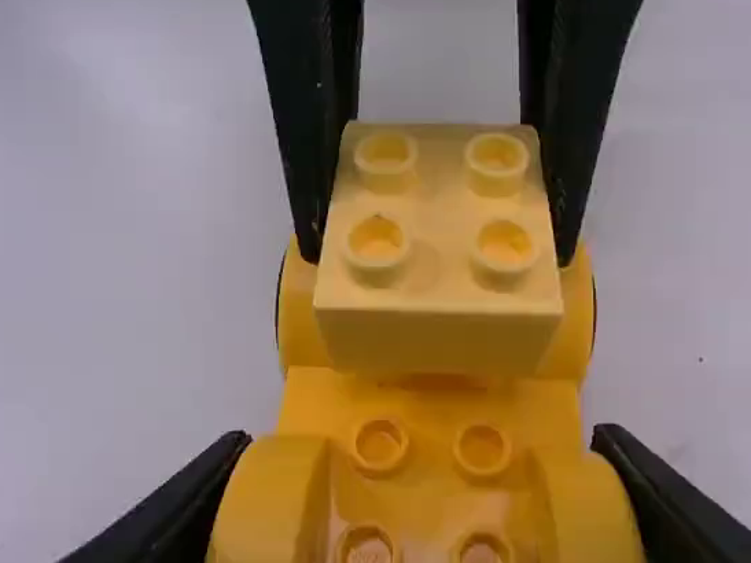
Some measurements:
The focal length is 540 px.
Operator: move needed by the fingertips to reach the pale yellow block at (x=440, y=243), gripper frame
Robot: Should be 0.2 cm to the right, 4.3 cm up and 0.3 cm back.
